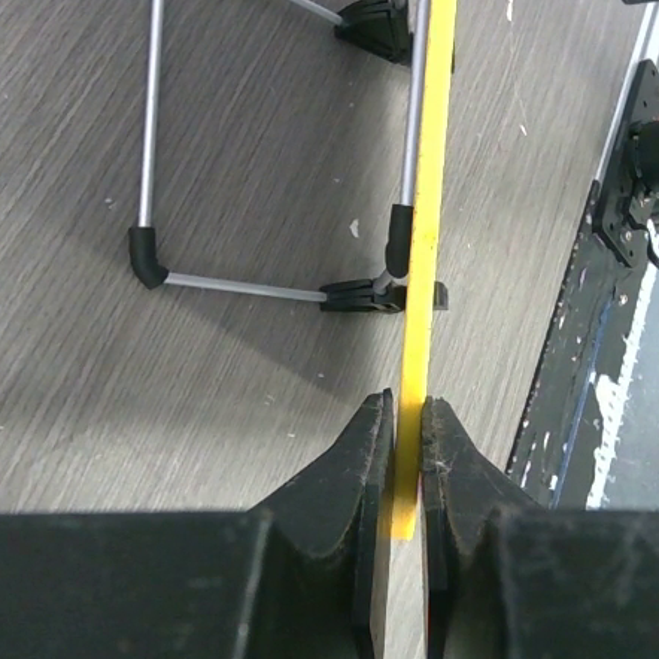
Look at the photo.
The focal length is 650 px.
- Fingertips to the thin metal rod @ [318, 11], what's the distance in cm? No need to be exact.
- 27 centimetres
